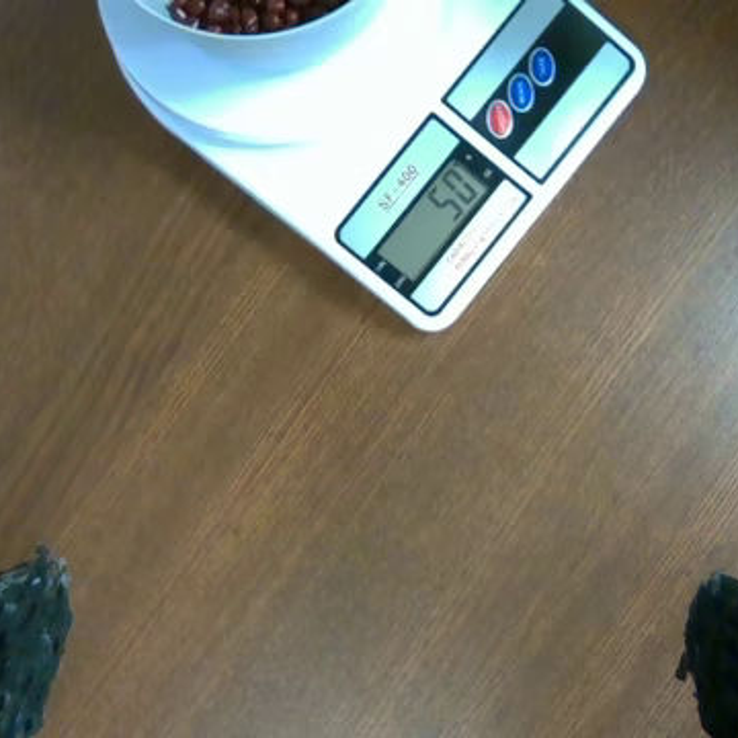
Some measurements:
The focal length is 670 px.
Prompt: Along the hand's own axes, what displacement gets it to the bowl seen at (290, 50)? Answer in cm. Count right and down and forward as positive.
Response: -3.5, -7.1, +19.3

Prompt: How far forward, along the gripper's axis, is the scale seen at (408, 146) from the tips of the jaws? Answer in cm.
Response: 22.2

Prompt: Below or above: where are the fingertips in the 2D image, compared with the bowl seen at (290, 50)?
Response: below

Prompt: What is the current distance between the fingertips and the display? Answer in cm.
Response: 21.8

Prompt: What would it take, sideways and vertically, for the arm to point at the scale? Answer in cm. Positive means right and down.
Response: +0.9, -3.4

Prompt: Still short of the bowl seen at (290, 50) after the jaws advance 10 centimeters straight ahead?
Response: yes

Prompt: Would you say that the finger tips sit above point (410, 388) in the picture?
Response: no

